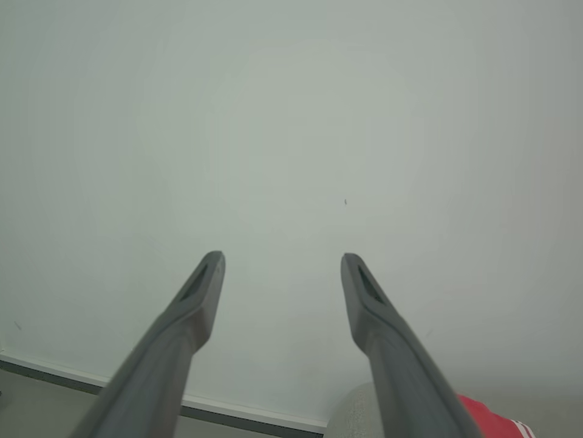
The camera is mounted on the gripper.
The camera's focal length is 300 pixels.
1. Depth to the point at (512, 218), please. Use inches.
18.4 inches.
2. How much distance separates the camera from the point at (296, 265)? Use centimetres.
56.4 centimetres.
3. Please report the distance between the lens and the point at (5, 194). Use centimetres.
66.6 centimetres.
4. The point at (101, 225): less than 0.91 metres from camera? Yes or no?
Yes.
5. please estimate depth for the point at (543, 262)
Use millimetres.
472 millimetres.
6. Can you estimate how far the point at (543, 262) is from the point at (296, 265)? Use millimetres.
411 millimetres.
